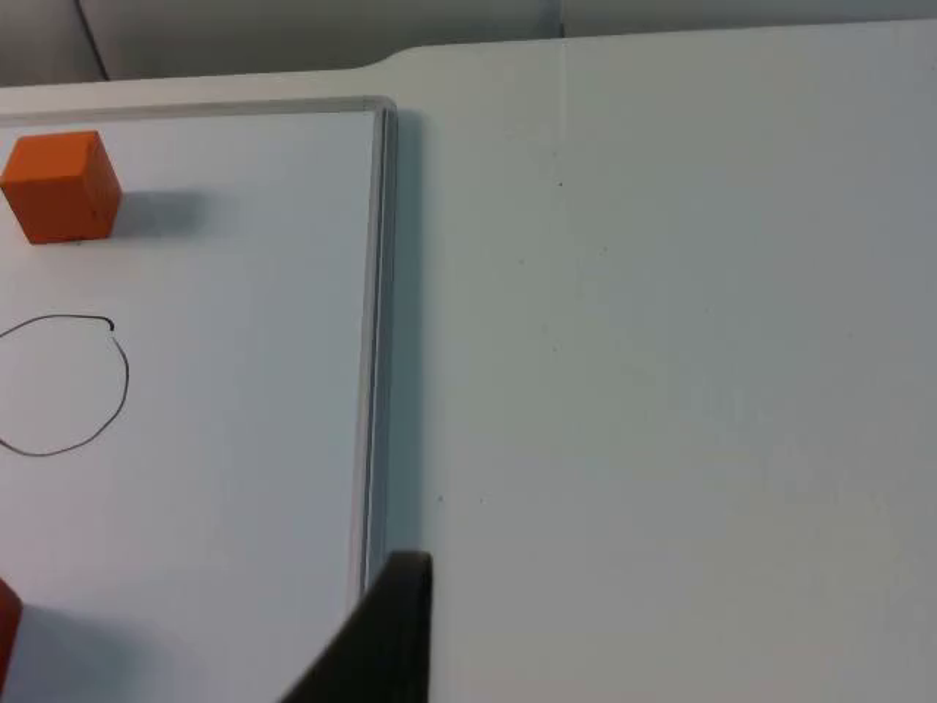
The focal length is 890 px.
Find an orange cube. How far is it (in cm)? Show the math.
Position in the image: (60, 186)
Edges: (56, 133), (64, 240)
Size in pixels = sqrt((64 - 56)^2 + (240 - 133)^2) = 107 px
Actual size: about 6.6 cm
Distance from the camera = focal length * actual size / size in pixels = 890 * 6.6 / 107 = 54.9 cm
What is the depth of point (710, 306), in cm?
52.4
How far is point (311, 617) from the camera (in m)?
0.405
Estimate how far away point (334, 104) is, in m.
0.670
